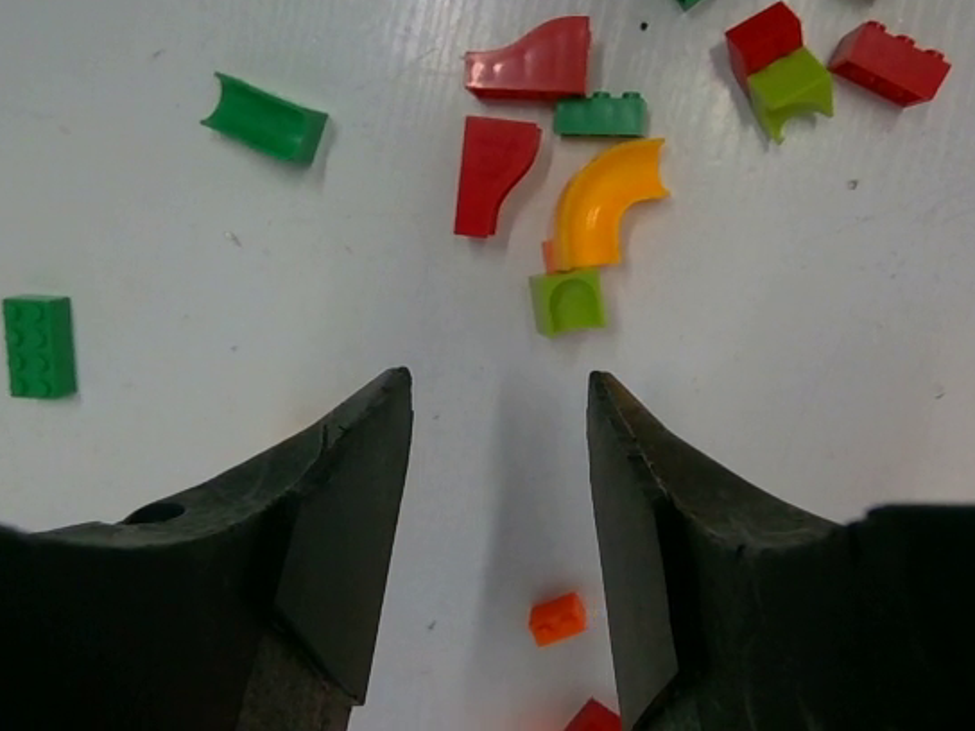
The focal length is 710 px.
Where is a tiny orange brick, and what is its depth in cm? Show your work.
Pixel: (556, 620)
Edge pixels: (531, 629), (585, 609)
Span in pixels = √((585 - 531)² + (629 - 609)²) = 58 px
Real span ≈ 1.7 cm
Distance = focal length × real span / span in pixels = 710 × 1.7 / 58 = 20.8 cm
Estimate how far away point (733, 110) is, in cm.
19.1
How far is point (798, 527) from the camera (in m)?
0.069
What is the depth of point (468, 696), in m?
0.227
